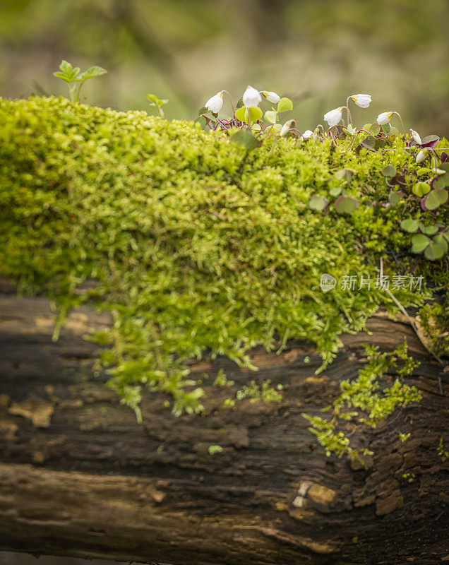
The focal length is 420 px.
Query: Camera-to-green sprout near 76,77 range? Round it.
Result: about 33 cm
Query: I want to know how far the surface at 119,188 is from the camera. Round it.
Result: about 26 cm
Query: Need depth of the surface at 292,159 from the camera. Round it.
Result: about 30 cm
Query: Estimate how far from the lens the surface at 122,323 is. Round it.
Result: about 25 cm
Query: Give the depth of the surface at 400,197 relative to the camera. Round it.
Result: about 30 cm
